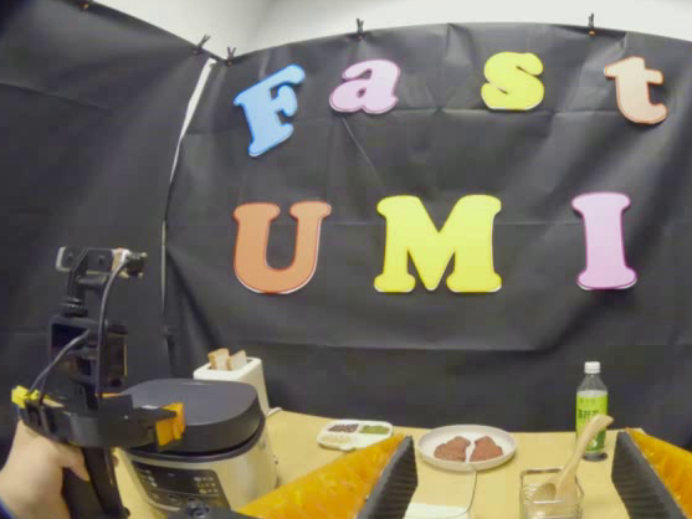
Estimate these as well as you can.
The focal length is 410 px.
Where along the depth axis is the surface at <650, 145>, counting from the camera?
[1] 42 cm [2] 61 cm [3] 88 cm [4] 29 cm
[3] 88 cm
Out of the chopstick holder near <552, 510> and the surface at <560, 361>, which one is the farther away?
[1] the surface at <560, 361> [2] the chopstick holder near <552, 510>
[1] the surface at <560, 361>
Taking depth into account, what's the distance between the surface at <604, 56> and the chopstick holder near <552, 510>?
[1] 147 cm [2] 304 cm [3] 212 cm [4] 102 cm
[1] 147 cm
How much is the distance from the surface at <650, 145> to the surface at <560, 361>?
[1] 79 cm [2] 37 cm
[1] 79 cm
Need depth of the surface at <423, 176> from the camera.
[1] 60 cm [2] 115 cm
[2] 115 cm
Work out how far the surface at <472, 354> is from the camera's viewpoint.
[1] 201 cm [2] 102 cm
[2] 102 cm
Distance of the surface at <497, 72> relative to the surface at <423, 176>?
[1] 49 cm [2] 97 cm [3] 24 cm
[1] 49 cm
